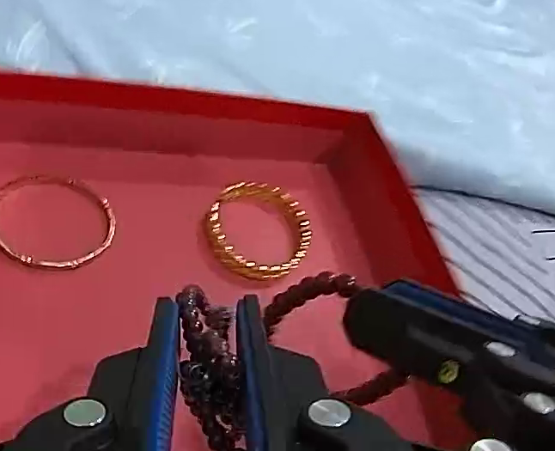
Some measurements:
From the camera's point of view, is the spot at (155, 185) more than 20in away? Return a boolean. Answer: false
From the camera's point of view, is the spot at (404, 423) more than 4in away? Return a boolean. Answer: true
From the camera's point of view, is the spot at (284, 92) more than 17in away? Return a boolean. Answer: false
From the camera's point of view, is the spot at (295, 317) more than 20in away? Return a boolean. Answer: false
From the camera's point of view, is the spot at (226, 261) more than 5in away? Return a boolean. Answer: true
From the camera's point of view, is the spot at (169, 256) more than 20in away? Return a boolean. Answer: false
